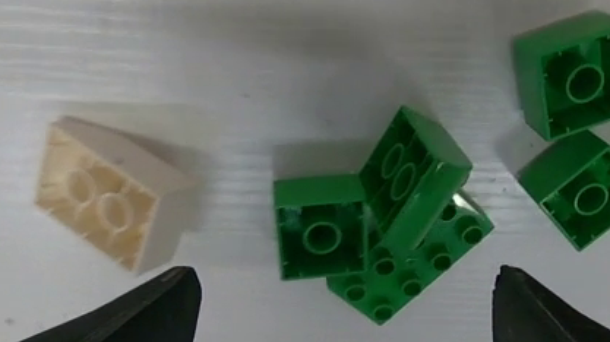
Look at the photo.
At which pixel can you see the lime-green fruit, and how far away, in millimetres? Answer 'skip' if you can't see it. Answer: skip
